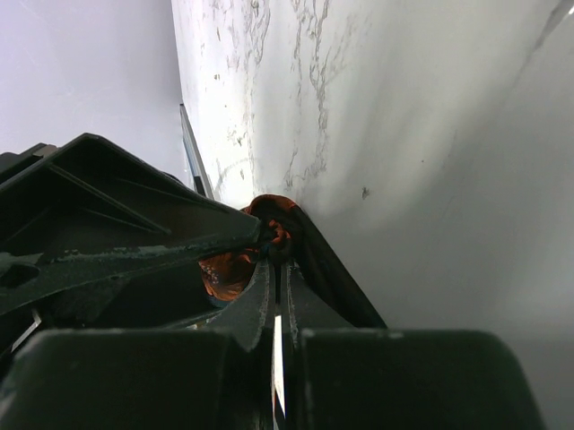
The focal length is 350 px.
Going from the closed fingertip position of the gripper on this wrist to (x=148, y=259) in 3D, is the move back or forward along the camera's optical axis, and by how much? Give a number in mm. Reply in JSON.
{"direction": "back", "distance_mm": 27}

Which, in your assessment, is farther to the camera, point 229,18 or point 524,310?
point 229,18

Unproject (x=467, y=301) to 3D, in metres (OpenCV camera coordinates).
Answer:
(0.038, 0.018, 0.073)

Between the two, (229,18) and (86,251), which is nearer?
(86,251)

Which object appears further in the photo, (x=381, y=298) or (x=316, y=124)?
(x=316, y=124)

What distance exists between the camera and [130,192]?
143 mm

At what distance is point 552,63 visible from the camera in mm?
50

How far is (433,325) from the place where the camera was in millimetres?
85

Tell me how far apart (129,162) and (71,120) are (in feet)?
2.030

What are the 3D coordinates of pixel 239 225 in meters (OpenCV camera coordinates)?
(-0.018, 0.004, 0.139)

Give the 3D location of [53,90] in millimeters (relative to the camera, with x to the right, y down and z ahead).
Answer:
(-401, -217, 599)

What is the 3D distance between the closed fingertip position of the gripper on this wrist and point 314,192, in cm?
3.4

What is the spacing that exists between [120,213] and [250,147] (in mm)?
111

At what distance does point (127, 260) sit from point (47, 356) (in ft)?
0.298

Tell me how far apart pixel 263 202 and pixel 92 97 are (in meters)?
0.612

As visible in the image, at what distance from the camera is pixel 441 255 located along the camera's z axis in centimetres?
7.9

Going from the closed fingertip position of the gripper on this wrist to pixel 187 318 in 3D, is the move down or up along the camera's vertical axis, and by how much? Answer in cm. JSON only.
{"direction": "down", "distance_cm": 2.4}

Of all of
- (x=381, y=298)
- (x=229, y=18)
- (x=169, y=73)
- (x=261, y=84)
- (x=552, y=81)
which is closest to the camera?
(x=552, y=81)

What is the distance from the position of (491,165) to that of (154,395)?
63mm

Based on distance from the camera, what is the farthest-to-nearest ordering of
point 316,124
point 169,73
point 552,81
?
1. point 169,73
2. point 316,124
3. point 552,81

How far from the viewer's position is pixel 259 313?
0.086 m

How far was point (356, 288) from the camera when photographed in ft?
0.387

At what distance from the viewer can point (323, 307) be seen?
0.296 ft

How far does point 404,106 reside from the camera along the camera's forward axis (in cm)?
8.2

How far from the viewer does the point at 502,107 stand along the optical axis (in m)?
0.059

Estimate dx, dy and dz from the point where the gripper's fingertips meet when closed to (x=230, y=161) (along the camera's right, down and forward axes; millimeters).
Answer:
(-46, -67, 152)
